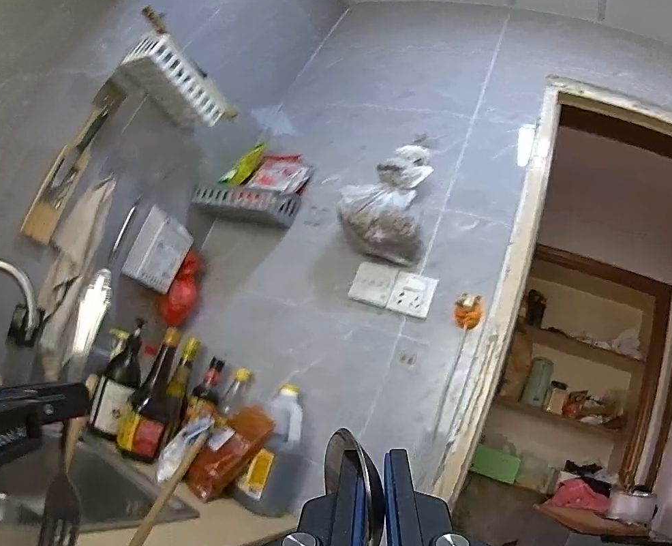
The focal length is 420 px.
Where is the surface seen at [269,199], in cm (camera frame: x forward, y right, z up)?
(92.8, -14.9, 16.7)

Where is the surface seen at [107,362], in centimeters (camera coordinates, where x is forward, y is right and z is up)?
(82.8, -51.7, -17.8)

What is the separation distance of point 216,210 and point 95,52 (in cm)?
51.8

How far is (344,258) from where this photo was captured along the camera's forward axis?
36.48 inches

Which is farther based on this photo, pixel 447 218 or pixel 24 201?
pixel 447 218

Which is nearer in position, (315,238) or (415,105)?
(315,238)

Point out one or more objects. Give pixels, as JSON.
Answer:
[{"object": "spoon", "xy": [338, 454]}]

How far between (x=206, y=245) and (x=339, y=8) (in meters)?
1.015

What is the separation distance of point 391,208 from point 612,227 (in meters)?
1.749

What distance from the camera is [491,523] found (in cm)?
163.7

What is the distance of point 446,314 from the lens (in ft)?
2.640

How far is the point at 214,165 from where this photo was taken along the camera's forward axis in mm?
1066

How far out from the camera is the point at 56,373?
67.0cm

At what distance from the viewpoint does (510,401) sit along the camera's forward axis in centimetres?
182.9

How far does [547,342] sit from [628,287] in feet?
1.788

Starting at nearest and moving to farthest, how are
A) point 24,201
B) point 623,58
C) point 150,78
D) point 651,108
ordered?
point 24,201
point 150,78
point 651,108
point 623,58

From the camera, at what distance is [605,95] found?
2.961 feet

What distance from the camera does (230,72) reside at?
40.19 inches
